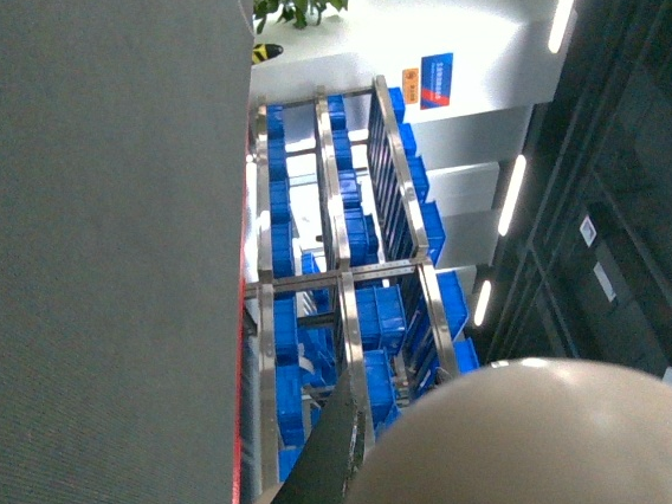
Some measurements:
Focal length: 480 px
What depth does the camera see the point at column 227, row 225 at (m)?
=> 0.747
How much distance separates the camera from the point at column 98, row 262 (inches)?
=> 13.8
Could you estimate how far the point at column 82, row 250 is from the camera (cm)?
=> 33.0
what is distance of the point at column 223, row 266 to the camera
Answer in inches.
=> 26.7
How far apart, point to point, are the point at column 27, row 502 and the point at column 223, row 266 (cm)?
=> 45.2
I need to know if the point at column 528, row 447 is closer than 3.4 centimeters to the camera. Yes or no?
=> no
